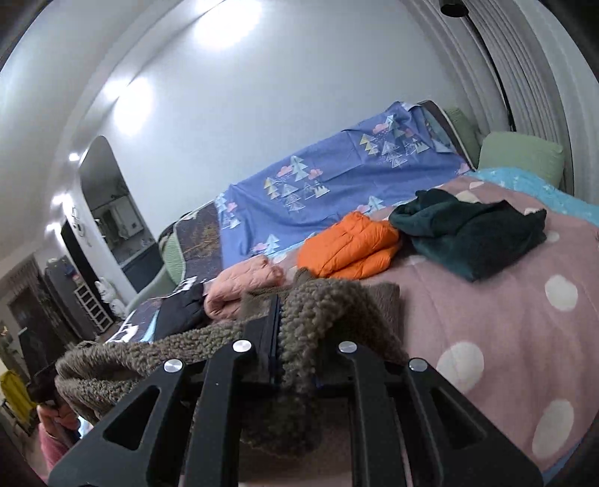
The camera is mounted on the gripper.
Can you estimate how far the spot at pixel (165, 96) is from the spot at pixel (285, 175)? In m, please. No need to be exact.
1.27 meters
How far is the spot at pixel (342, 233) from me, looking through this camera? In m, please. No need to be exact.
0.60 meters
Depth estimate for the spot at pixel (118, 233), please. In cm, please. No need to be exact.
326 centimeters
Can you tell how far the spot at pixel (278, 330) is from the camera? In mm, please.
92 millimeters
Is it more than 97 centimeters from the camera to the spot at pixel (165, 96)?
Yes
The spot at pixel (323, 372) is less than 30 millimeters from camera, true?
No
